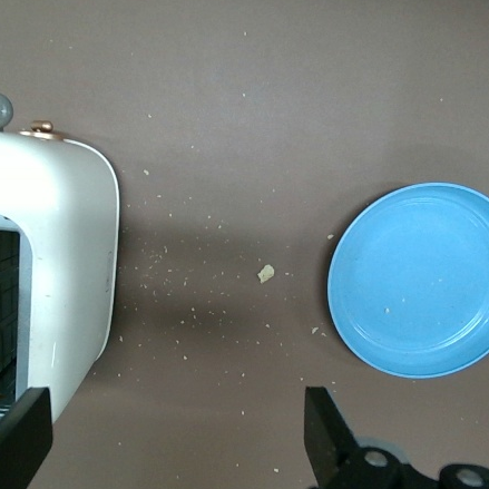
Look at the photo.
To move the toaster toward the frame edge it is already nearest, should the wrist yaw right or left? right
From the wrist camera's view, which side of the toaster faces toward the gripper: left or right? right
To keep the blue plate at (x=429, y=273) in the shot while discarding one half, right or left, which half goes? left
